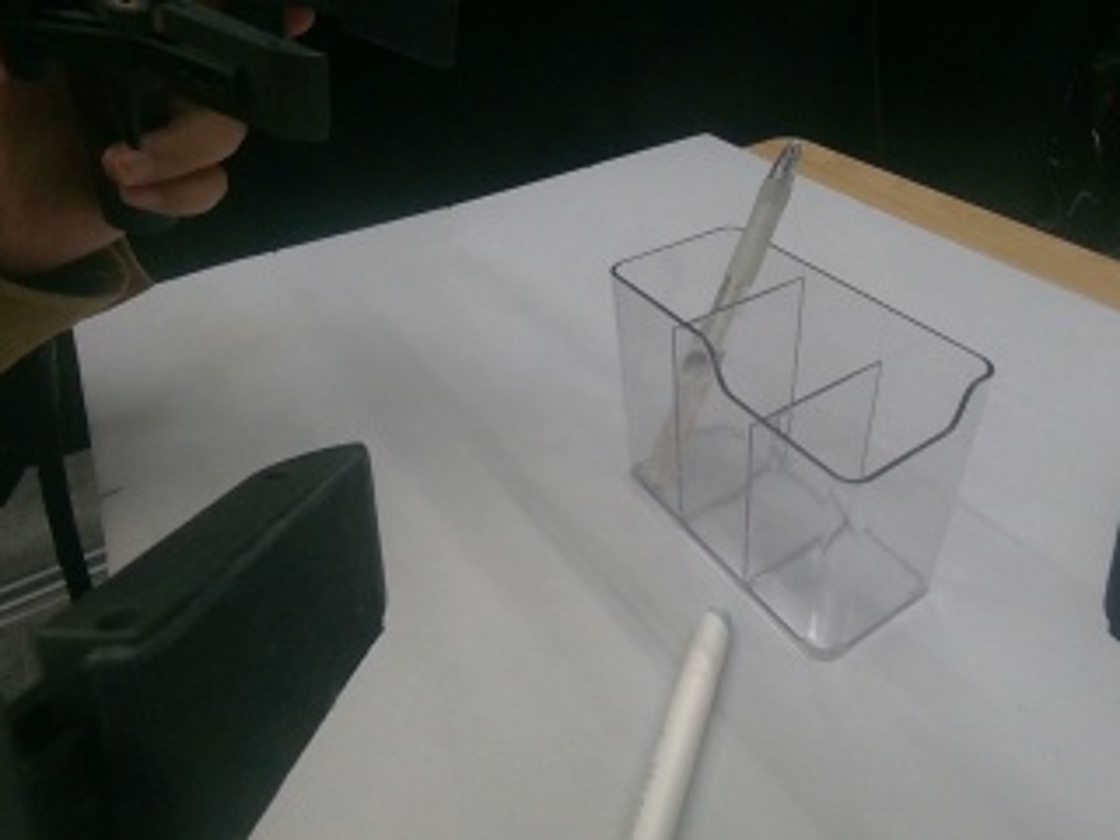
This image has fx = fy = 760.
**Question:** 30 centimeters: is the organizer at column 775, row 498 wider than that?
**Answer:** no

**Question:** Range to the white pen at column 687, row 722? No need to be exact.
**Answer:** I'd estimate 24 centimeters.

